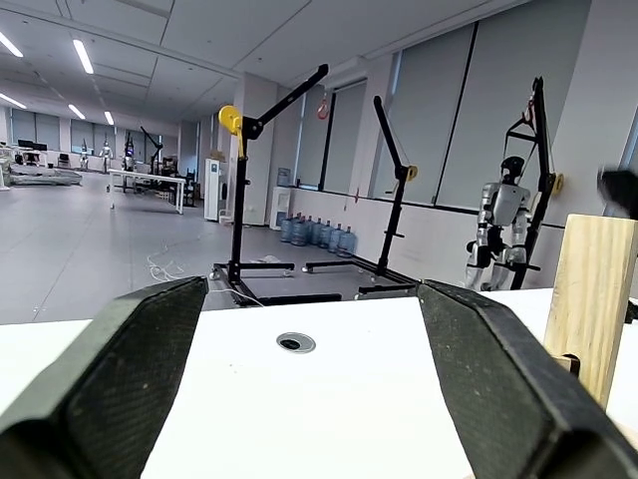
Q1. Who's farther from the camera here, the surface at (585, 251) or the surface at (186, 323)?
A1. Depth comparison of the surface at (585, 251) and the surface at (186, 323): the farther is the surface at (585, 251).

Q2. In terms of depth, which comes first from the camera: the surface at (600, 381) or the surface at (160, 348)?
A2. Between the surface at (160, 348) and the surface at (600, 381), the nearer to the camera turns out to be the surface at (160, 348).

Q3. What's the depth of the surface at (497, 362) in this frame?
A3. The surface at (497, 362) is at a depth of 2.3 inches.

